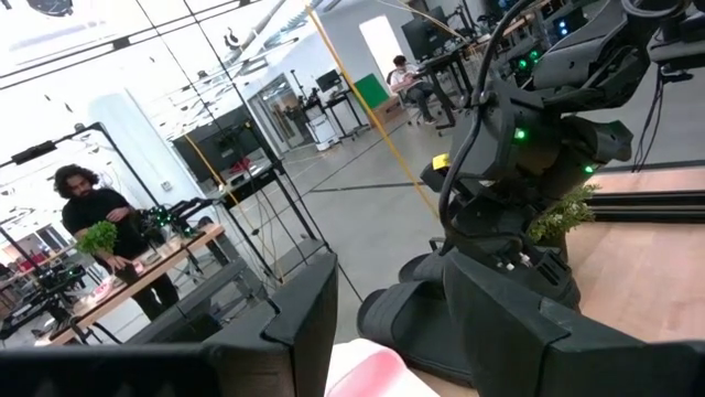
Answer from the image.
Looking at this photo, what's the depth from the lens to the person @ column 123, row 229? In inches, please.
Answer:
95.4 inches.
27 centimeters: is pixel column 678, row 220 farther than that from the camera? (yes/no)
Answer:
Yes.
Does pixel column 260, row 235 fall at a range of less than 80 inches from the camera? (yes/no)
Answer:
No.
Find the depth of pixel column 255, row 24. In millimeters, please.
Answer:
5115 millimeters.
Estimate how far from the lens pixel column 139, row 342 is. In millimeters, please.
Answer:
2210 millimeters.
